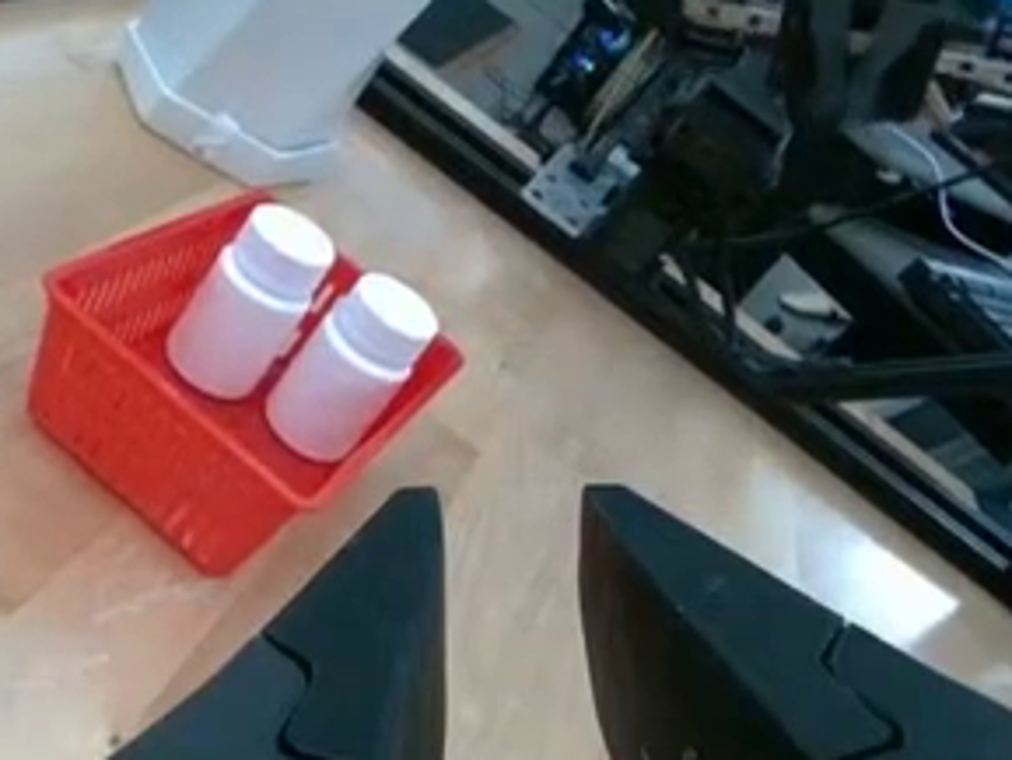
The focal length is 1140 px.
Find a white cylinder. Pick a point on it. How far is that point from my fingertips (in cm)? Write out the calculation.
Where the fingertips would meet: pixel (503, 520), depth ≈ 11.0 cm
White cylinder: pixel (236, 327), depth ≈ 42.4 cm
Ahead = object depth - fingertip depth = 42.4 - 11.0 = 31.4 cm
Right of the fingertips ≈ -7.1 cm
Down from the fingertips ≈ -1.7 cm
Straight-line distance = √(ahead² + right² + down²) = √(31.4² + (-7.1)² + (-1.7)²) = 32.2 cm
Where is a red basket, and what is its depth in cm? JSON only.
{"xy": [183, 450], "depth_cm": 35.2}
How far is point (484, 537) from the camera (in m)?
0.488
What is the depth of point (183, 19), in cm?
57.9
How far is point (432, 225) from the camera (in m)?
0.713
